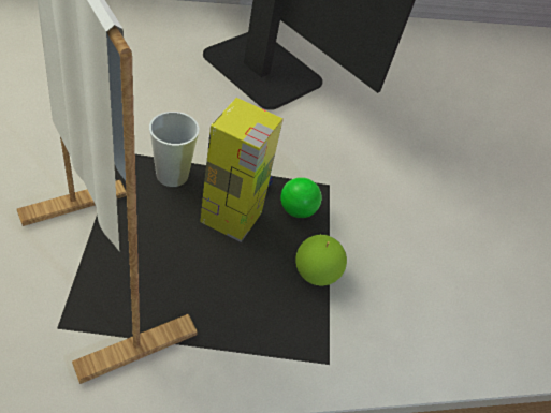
* **farther of the monitor located at (318, 1) and the box located at (238, 167):** the monitor
* **proximity winner the spot at (317, 83) vs the ball located at (301, 197):** the ball located at (301, 197)
* **distance camera to the cup located at (173, 155):** 89.0 centimetres
* **the spot at (286, 32) distance to camera:** 130.3 centimetres
* **the spot at (182, 200)–the spot at (286, 32) distance:** 55.4 centimetres
* **more distant of the spot at (205, 221) / the spot at (279, 83):** the spot at (279, 83)
* **the box located at (238, 167) to the monitor located at (318, 1) straight line:** 38.4 centimetres
